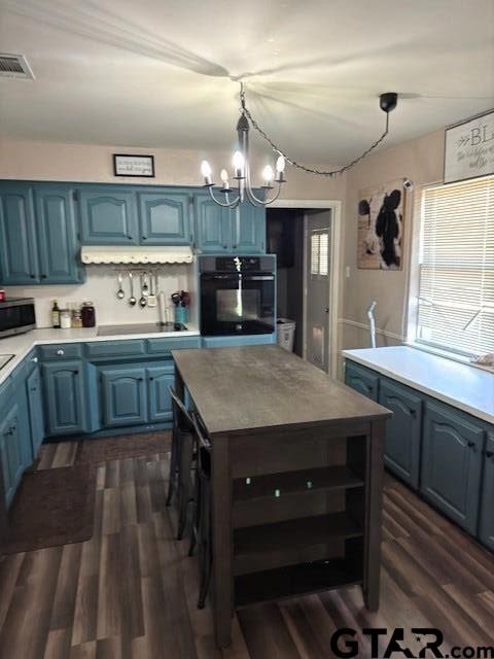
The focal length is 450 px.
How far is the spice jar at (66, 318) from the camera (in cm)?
402.0
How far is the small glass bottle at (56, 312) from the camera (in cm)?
402.3
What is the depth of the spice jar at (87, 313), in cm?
408.6
